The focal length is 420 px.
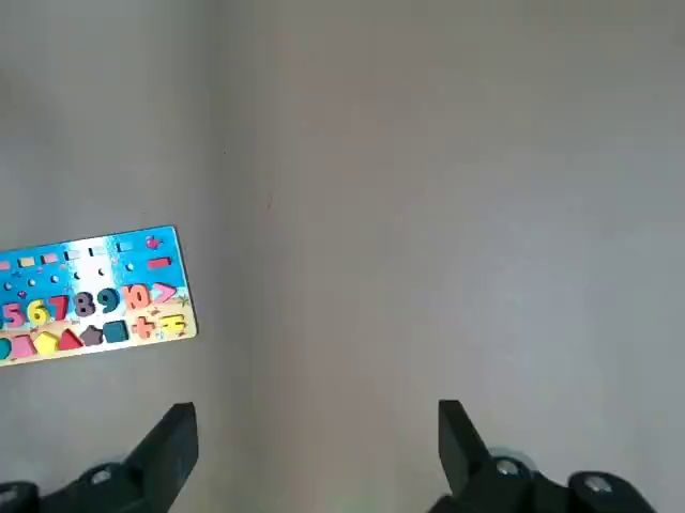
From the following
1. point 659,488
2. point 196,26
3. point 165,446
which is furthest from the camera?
point 659,488

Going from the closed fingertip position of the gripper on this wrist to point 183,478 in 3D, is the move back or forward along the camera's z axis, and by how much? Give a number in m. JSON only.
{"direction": "back", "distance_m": 0.023}

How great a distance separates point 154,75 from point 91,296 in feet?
1.144

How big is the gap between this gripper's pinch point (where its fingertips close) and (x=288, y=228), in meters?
0.493

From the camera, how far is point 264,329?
653 mm

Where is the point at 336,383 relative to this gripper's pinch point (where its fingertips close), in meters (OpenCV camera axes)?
(-0.003, 0.146, 0.510)

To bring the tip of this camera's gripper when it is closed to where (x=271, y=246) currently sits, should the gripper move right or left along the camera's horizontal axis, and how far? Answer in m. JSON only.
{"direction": "left", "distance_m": 0.102}

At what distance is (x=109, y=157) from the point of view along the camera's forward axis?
61.5cm

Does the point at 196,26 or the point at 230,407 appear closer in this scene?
the point at 196,26

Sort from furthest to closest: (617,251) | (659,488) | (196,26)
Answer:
(659,488) > (617,251) > (196,26)

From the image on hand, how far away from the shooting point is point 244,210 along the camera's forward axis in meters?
0.628

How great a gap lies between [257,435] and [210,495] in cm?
13.6

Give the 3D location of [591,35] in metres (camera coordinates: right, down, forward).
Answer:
(0.358, -0.322, 0.594)

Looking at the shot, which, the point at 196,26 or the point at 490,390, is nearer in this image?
the point at 196,26

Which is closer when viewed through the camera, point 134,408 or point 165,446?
point 165,446

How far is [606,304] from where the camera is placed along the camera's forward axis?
649mm

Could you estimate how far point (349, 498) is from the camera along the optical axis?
2.274 feet

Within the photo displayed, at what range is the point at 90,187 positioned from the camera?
0.621 meters

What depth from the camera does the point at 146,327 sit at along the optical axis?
25.44 inches

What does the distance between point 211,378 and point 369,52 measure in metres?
0.556

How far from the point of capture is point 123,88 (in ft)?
1.974

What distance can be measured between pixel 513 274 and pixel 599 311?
0.154 meters

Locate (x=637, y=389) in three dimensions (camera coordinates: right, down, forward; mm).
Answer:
(478, 214, 669)

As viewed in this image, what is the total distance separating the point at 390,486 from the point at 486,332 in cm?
30.6

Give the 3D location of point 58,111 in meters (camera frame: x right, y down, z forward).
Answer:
(-0.420, -0.217, 0.605)

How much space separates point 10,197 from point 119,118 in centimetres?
20.8

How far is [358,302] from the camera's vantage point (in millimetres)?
649
